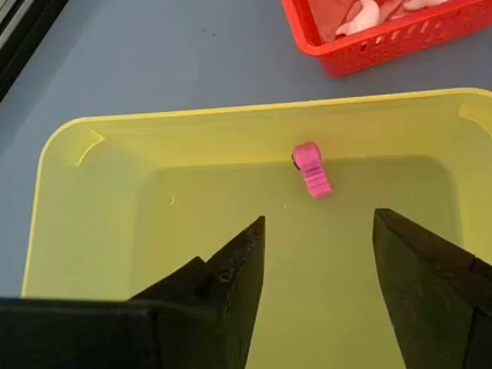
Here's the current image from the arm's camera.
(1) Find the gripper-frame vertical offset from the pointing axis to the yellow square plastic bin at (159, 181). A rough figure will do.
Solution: 3 cm down.
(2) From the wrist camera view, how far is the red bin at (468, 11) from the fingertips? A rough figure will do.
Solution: 12 cm.
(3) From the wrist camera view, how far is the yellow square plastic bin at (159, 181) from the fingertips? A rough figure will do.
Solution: 13 cm.
